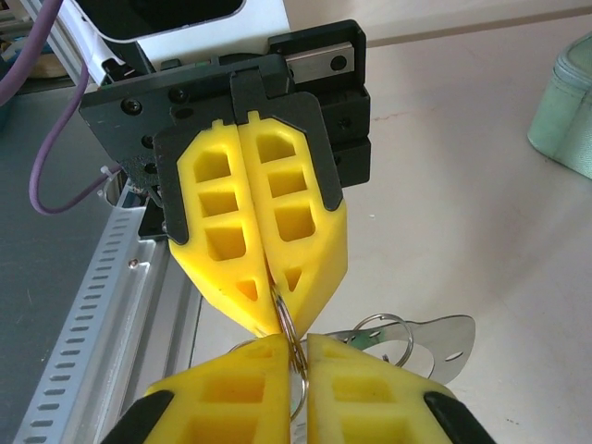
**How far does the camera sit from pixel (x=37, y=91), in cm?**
Somewhere near 67.6 cm.

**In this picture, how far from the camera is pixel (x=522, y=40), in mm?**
The depth is 532 mm.

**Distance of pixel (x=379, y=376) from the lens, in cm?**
I'd estimate 7.0 cm.

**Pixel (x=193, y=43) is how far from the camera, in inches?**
Roughly 5.2 in.

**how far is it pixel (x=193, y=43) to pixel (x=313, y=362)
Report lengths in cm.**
Looks like 11.9 cm.

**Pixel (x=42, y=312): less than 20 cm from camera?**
no

